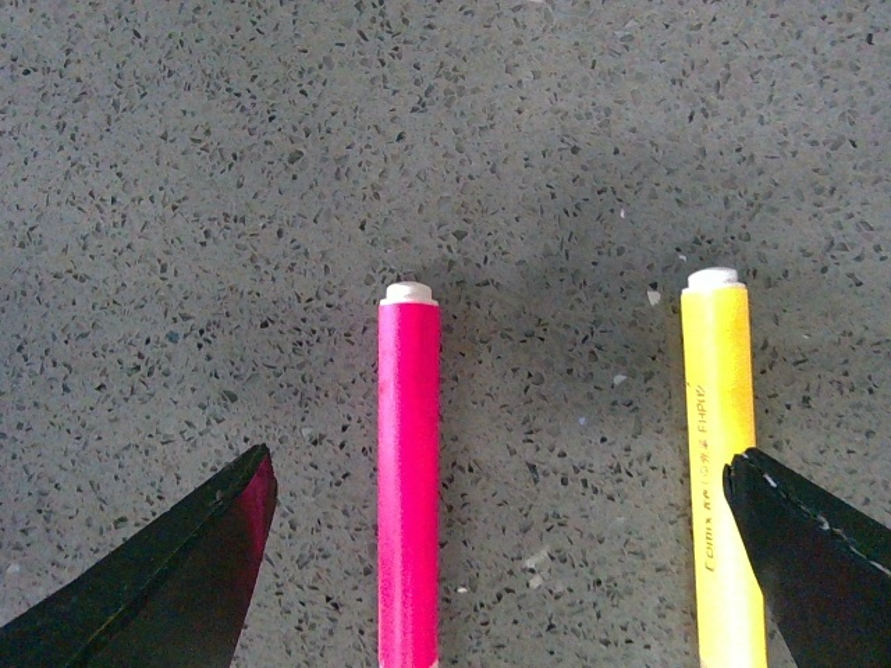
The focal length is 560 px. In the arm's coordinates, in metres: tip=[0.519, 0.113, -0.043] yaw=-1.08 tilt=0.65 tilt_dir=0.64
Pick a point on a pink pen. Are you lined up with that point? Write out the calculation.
Pink pen: at (409, 312)
Spot straight below the gripper: (494, 447)
Gap right in the image: about -0.020 m
Gap up in the image: about 0.032 m
Image right, in the arm's axes = (cos(yaw), sin(yaw)) = (cos(-1.08), sin(-1.08)) = (0.471, -0.882)
Image up, in the arm's axes = (-sin(yaw), cos(yaw)) = (0.882, 0.471)
Move = gap right * image right + gap up * image up = -0.020 * (0.471, -0.882) + 0.032 * (0.882, 0.471) = (0.019, 0.033) m
Goal = tip + move = (0.519, 0.113) + (0.019, 0.033) = (0.538, 0.146) m
Length of the move = sqrt(0.019^2 + 0.033^2) = 0.038 m
Lined up (within 0.02 m)? 0.038 >= 0.02, so no
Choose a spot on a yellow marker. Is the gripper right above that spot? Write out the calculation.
Yellow marker: at (716, 298)
Spot straight below the gripper: (494, 447)
Gap right in the image: about 0.052 m
Gap up in the image: about 0.036 m
Image right, in the arm's axes = (cos(yaw), sin(yaw)) = (cos(-1.08), sin(-1.08)) = (0.471, -0.882)
Image up, in the arm's axes = (-sin(yaw), cos(yaw)) = (0.882, 0.471)
Move = gap right * image right + gap up * image up = 0.052 * (0.471, -0.882) + 0.036 * (0.882, 0.471) = (0.056, -0.029) m
Goal = tip + move = (0.519, 0.113) + (0.056, -0.029) = (0.575, 0.084) m
Length of the move = sqrt(0.056^2 + (-0.029)^2) = 0.063 m
Lined up (within 0.02 m)? 0.063 >= 0.02, so no
